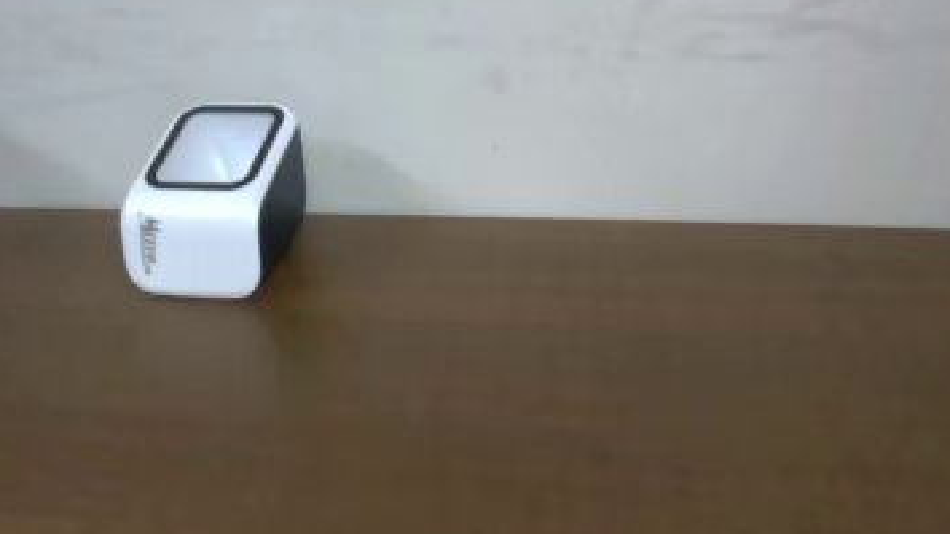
The scanner is roughly 4.6 inches across.
